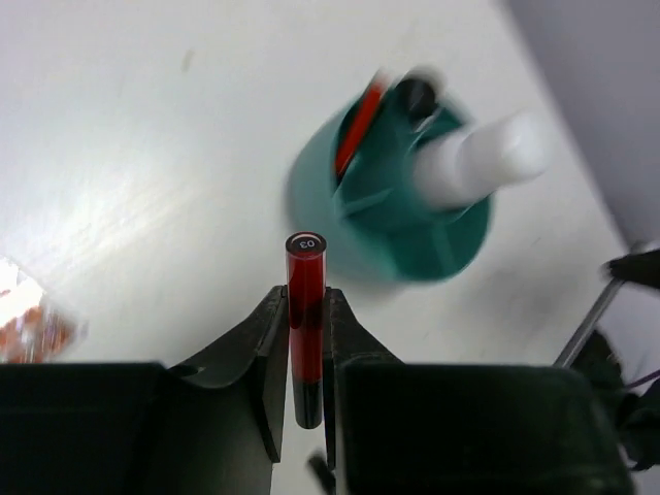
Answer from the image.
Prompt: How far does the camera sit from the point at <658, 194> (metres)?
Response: 0.544

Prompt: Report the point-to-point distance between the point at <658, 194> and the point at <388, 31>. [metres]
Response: 0.438

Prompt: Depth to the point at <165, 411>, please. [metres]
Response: 0.042

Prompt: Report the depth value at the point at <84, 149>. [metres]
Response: 0.282

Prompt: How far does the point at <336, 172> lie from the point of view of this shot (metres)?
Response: 0.288

